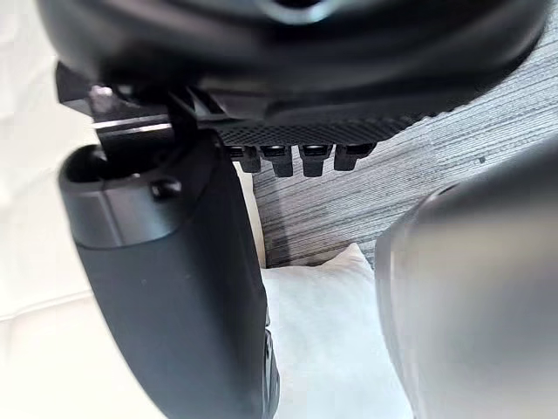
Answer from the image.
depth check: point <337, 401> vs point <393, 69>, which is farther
Point <337, 401>

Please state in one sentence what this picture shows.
The picture shows a close view of black gripper hardware above a white, cushion-like object and a grey streaked floor.

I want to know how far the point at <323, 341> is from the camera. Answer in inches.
12.2 inches

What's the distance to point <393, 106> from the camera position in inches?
2.0 inches

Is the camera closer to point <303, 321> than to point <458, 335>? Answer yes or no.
No

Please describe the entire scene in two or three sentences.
Black mechanical parts, including a thick arm-like piece on the left and a row of small dark teeth near the centre, occupy much of the view. Below them lie a soft white object with a pointed corner and a grey surface with a streaked pattern. A pale, smooth surface fills the left side, and a blurred grey shape appears on the right.

